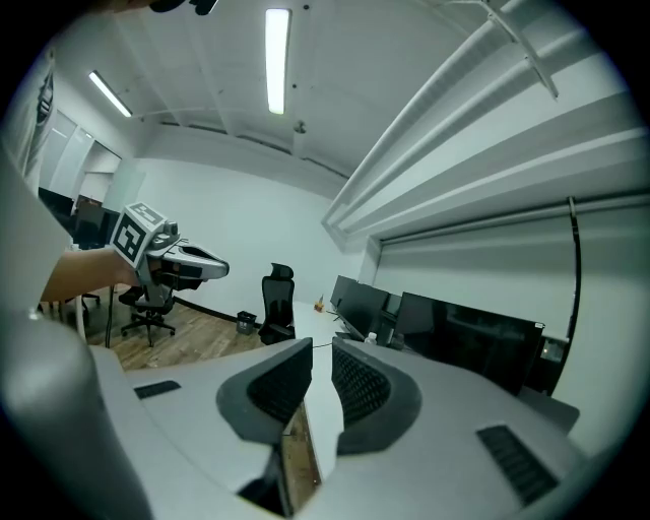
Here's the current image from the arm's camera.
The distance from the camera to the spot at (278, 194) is 92 in.
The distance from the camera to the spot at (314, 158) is 101 in.
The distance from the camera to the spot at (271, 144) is 96 in.
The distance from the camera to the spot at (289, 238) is 92 in.
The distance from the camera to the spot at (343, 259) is 97 in.
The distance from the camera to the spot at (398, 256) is 59 in.
